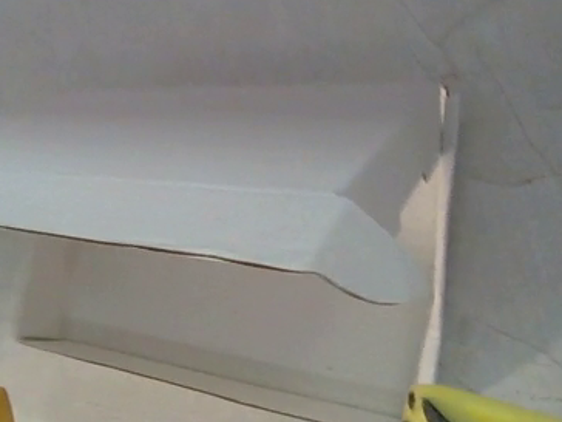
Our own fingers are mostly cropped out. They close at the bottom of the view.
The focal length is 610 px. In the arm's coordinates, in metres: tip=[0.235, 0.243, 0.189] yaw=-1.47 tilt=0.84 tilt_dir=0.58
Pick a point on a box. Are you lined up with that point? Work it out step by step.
Box: pixel (240, 241)
Spot straight below the gripper: (406, 376)
Error right in the image ≈ -0.005 m
Error up in the image ≈ 0.033 m
Image right, in the arm's axes = (cos(yaw), sin(yaw)) = (cos(-1.47), sin(-1.47)) = (0.101, -0.995)
Image up, in the arm's axes = (-sin(yaw), cos(yaw)) = (0.995, 0.101)
Move = error right × image right + error up × image up = -0.005 × (0.101, -0.995) + 0.033 × (0.995, 0.101) = (0.032, 0.008) m
New position = tip + move = (0.235, 0.243) + (0.032, 0.008) = (0.267, 0.251) m
Distance to move = √(0.032² + 0.008²) = 0.033 m
Lined up (within 0.02 m)? 0.033 ≥ 0.02, so no
